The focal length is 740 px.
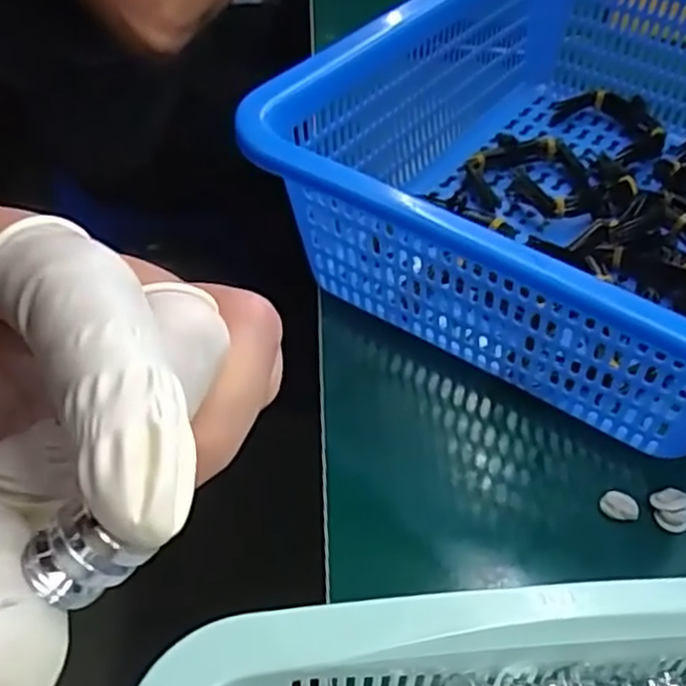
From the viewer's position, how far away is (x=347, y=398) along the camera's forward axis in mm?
477

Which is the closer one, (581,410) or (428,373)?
(581,410)

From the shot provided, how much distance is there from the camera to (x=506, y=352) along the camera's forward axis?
447mm

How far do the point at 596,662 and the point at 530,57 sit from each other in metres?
0.609

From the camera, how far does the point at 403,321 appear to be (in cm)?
49.5

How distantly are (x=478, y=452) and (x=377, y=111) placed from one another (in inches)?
10.17

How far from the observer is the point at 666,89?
2.222ft

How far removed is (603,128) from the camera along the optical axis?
2.264 feet

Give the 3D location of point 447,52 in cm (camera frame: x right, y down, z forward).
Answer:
(8.7, -23.5, 61.3)

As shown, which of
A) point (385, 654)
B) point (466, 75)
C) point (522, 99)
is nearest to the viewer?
point (385, 654)

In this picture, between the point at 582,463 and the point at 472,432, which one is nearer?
the point at 582,463

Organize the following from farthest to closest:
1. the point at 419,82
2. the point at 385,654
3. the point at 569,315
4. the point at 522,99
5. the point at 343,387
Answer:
1. the point at 522,99
2. the point at 419,82
3. the point at 343,387
4. the point at 569,315
5. the point at 385,654

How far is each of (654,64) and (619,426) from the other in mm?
415

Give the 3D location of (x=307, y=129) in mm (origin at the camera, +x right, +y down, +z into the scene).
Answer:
(-21, -137, 493)

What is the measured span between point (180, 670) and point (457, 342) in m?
0.286

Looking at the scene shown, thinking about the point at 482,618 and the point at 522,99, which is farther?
the point at 522,99

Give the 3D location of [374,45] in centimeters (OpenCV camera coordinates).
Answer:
(2.3, -20.2, 51.8)

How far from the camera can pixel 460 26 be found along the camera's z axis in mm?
612

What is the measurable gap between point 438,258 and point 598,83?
408mm

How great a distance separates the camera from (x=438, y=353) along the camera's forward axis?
49.0cm

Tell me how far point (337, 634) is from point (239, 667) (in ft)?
0.109

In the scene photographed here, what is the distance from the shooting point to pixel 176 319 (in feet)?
0.417

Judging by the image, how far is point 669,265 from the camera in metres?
0.520
